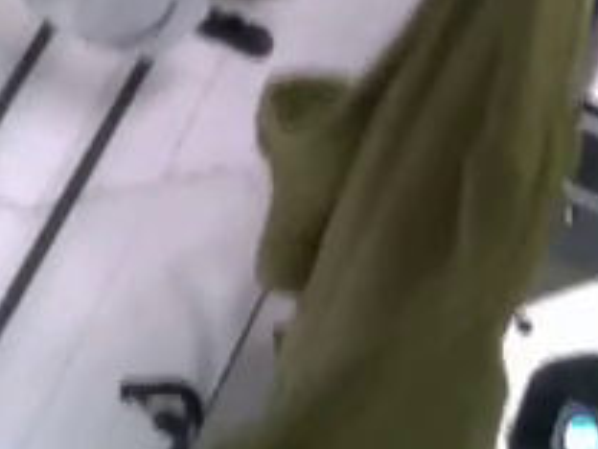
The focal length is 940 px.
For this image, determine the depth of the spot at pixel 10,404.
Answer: ~1093 millimeters.
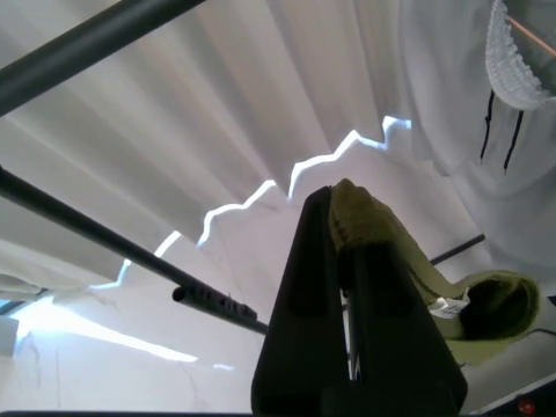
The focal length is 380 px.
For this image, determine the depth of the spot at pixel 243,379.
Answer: ~1232 millimeters.
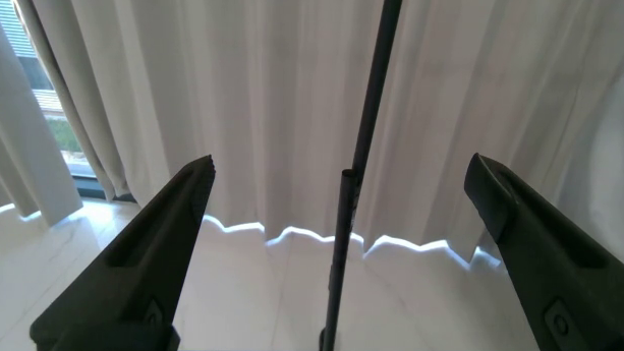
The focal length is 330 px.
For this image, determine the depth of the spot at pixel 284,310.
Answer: ~1135 millimeters.
